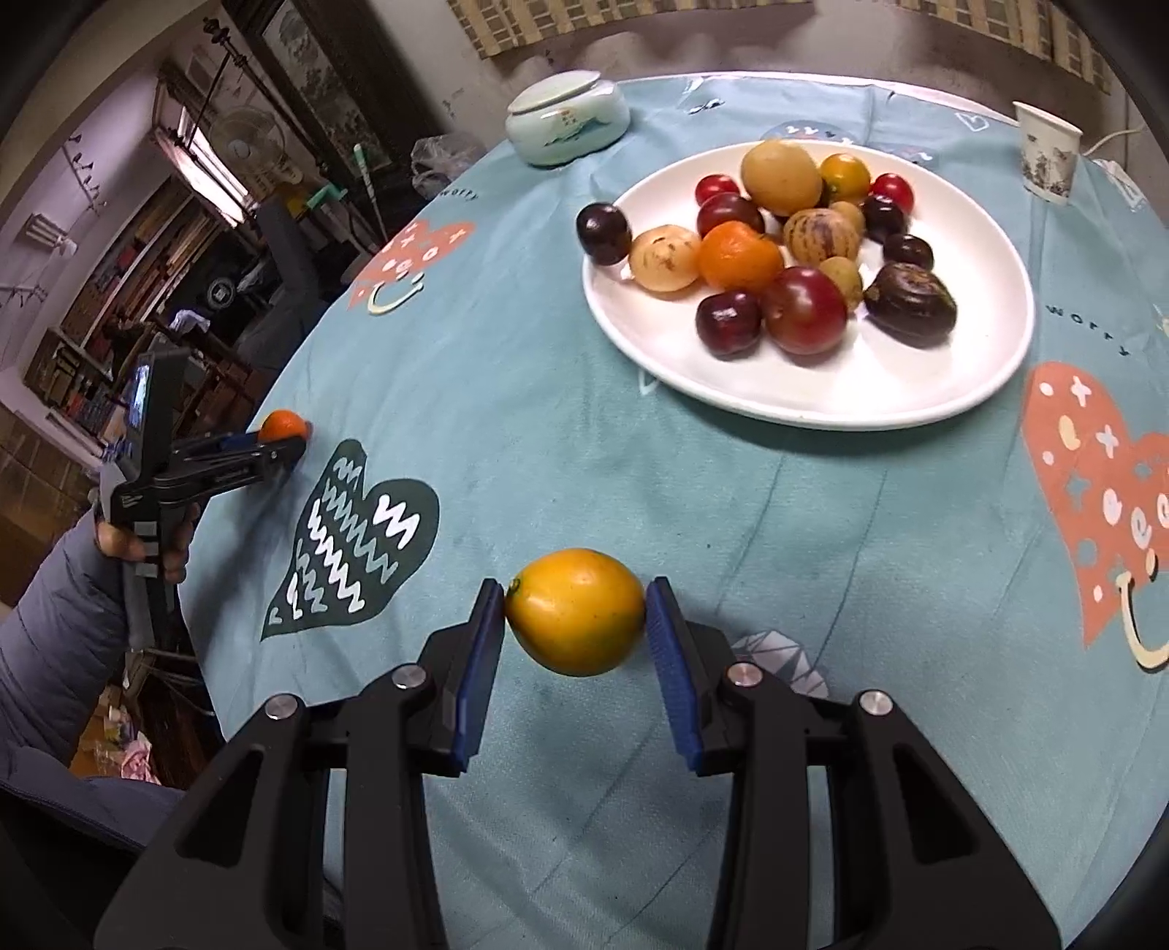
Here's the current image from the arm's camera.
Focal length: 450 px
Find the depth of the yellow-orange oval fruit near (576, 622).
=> around 11.1cm
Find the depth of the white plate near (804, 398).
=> around 17.4cm
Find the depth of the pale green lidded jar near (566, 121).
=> around 33.8cm
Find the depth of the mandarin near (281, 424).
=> around 30.5cm
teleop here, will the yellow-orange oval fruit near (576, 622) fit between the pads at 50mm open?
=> yes
